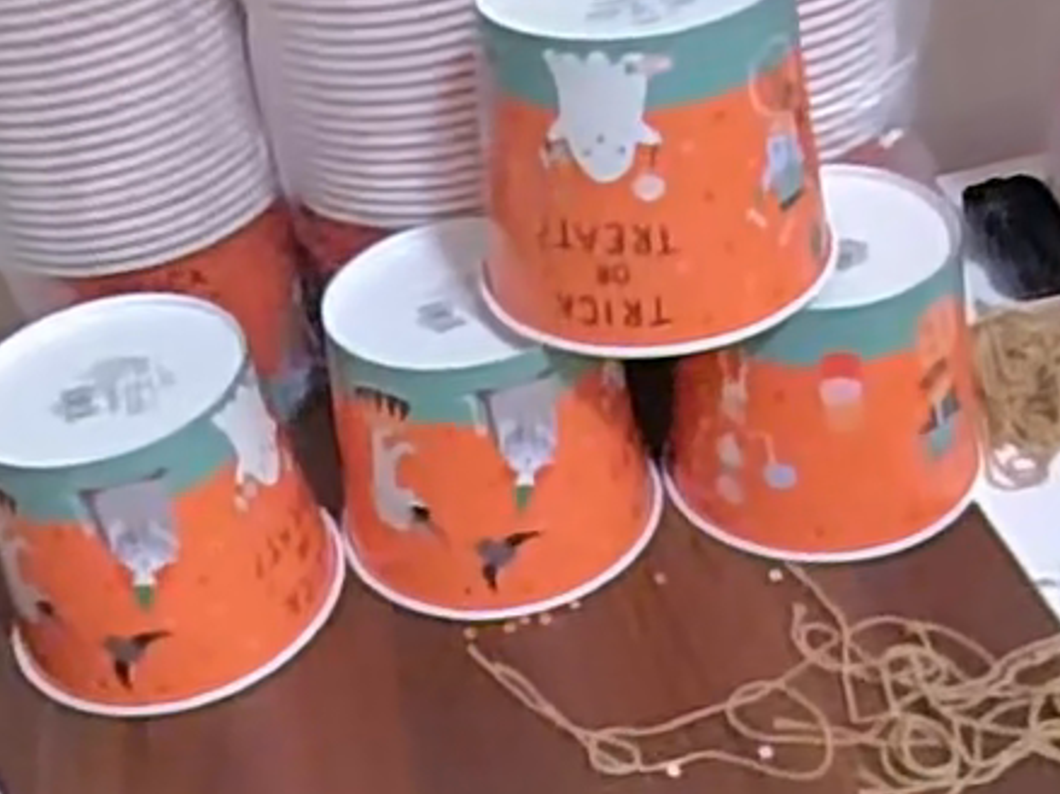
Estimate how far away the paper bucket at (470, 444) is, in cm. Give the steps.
Endpoints: (480, 218), (480, 622)
Physical span: about 19.7 cm
Span in the image = 622 - 218 = 404 px
Focal length: about 1470 px
Distance = focal length * physical span / span in the image = 1470 * 19.7 / 404 = 71.7 cm
